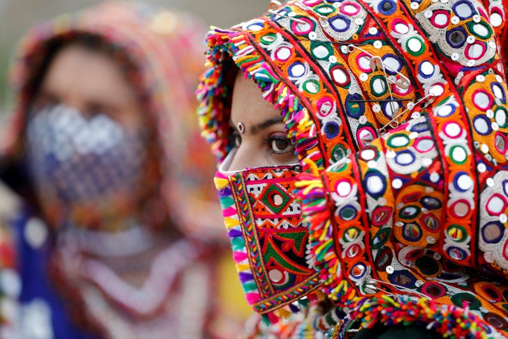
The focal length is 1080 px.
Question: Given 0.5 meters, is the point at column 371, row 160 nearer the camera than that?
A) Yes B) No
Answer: B

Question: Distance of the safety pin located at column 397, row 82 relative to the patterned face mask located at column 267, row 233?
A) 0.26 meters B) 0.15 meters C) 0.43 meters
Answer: B

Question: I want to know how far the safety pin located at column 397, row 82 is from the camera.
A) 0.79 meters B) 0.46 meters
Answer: A

